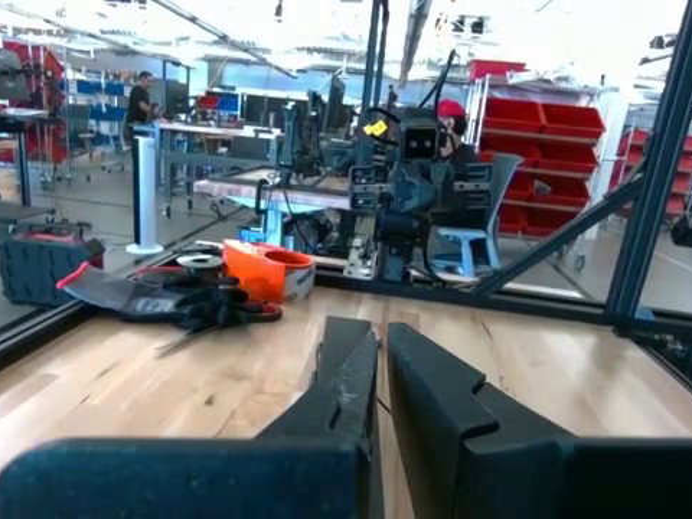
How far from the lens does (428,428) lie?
73 millimetres

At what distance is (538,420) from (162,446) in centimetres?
4.8

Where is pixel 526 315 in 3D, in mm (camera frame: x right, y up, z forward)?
(296, -91, 762)

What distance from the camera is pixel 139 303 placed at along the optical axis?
0.60 m

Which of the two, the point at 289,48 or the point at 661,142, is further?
the point at 289,48

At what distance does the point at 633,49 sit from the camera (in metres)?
3.97

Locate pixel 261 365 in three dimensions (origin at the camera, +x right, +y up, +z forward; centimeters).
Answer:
(-9.3, -11.7, 51.3)

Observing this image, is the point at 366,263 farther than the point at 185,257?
Yes

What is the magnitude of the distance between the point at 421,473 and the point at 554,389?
0.52 metres

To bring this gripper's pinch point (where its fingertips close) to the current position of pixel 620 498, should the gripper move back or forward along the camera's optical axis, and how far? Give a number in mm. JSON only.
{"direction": "back", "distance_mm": 74}

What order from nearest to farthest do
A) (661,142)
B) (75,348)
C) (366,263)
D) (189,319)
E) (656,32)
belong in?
(75,348), (189,319), (661,142), (366,263), (656,32)

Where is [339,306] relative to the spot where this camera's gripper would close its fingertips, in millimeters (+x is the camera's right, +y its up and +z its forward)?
(-20, -51, 601)

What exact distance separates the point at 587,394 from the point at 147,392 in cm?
47.1

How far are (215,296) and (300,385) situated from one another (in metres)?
0.18

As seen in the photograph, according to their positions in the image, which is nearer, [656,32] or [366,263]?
[366,263]

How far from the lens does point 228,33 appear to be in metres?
4.30

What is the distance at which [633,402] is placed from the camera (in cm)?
51.6

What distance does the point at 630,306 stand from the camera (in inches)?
28.72

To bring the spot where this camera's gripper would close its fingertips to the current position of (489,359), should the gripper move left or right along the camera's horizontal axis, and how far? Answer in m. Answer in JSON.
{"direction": "right", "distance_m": 0.171}

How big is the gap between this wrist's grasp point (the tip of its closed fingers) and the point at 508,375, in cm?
49.0

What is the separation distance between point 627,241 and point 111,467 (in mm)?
830

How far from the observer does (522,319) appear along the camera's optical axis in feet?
2.43

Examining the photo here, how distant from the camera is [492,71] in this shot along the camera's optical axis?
4.01 metres

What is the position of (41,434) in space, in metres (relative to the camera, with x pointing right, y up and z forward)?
(-0.242, -0.139, 0.366)

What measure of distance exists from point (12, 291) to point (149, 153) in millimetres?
1338

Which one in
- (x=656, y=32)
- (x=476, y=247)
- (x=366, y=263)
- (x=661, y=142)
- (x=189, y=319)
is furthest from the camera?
(x=656, y=32)

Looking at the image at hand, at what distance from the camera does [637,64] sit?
3982 mm
